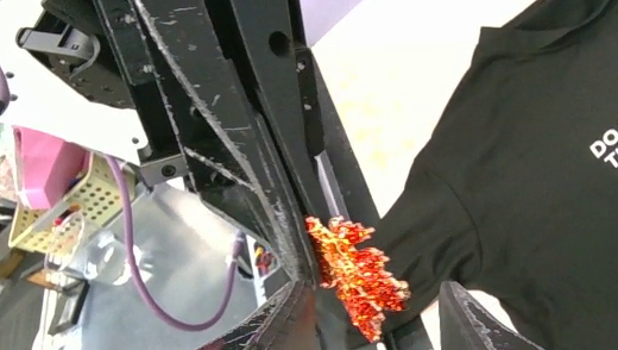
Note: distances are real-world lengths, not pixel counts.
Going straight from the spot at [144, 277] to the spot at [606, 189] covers 61.4 centimetres.
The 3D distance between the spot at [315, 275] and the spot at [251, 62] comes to 7.5 centimetres.
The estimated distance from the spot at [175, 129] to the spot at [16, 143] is 72.7 centimetres.
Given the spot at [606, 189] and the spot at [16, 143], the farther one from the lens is the spot at [16, 143].
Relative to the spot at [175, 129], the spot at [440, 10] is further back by 37.8 centimetres.
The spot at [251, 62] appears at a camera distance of 18.2 centimetres.
